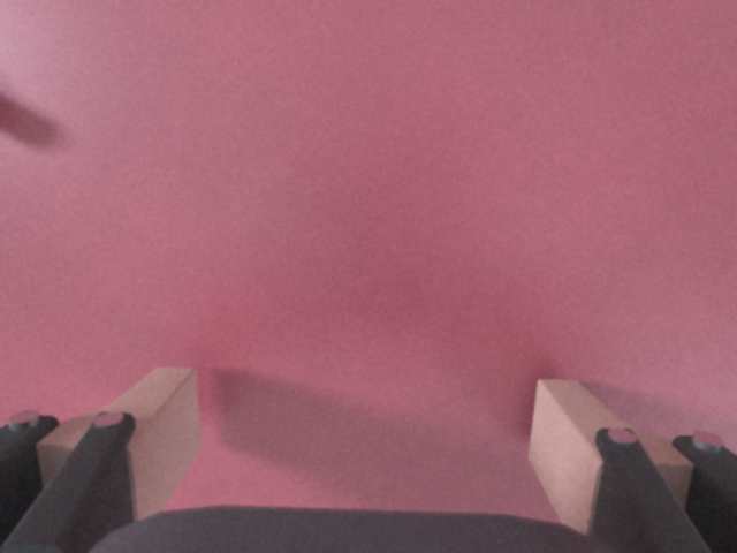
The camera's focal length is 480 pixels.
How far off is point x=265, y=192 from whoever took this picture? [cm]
10.8cm
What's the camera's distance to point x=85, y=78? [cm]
10.4cm
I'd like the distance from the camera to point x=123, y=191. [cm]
11.0cm
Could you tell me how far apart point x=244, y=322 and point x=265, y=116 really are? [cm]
4.8cm
